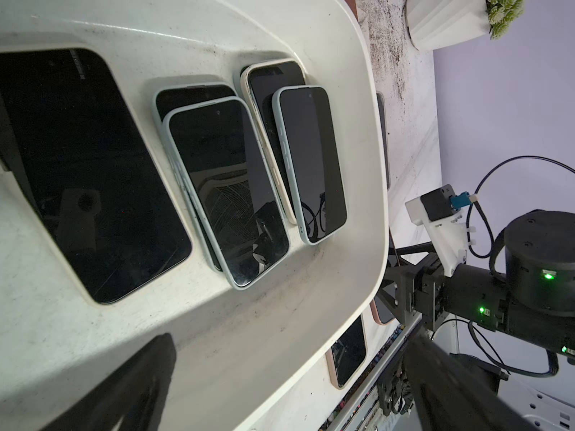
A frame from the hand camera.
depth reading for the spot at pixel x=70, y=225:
155 millimetres
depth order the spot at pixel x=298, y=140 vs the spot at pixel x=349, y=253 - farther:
the spot at pixel x=349, y=253
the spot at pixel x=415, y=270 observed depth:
286 millimetres
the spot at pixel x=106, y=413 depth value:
62 millimetres
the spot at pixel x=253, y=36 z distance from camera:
223 millimetres
